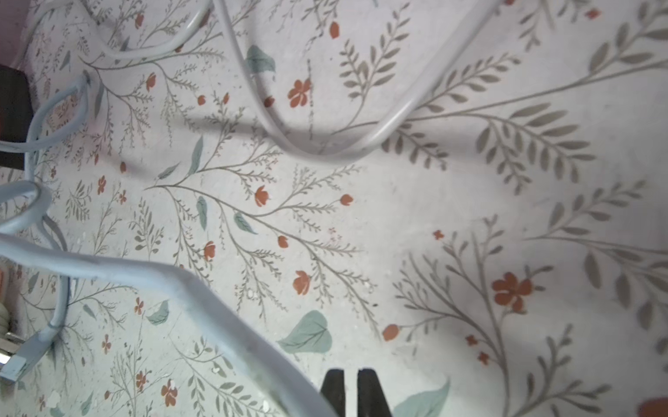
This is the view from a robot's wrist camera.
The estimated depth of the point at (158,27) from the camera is 10.9 in.
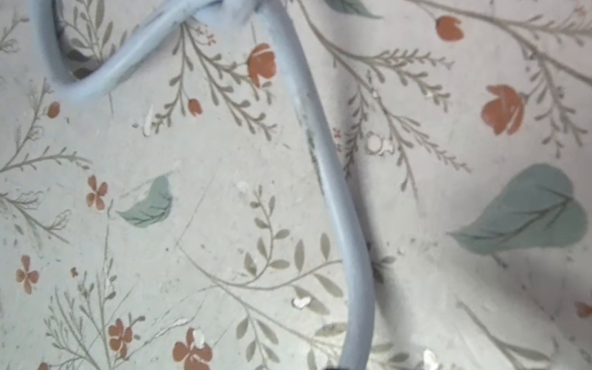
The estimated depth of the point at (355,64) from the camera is 5.3 in.
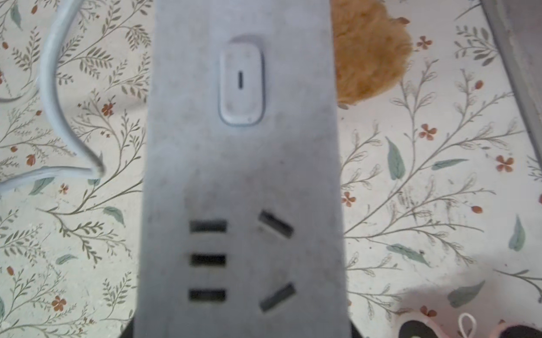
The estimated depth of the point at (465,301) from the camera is 10.3 in.
